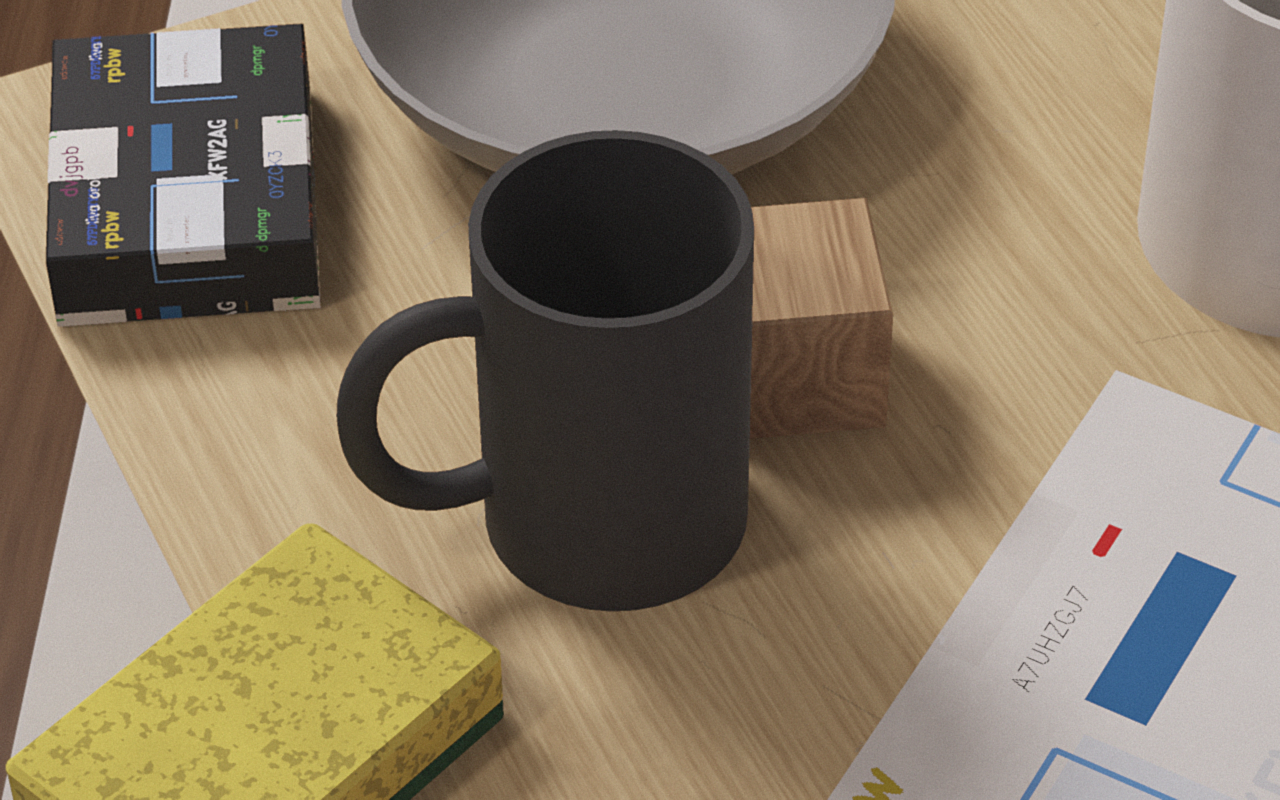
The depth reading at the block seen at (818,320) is 35.1in.
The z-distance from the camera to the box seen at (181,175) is 37.6in.
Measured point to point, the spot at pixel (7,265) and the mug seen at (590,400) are 44.9in apart.
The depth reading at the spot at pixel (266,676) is 32.9in.
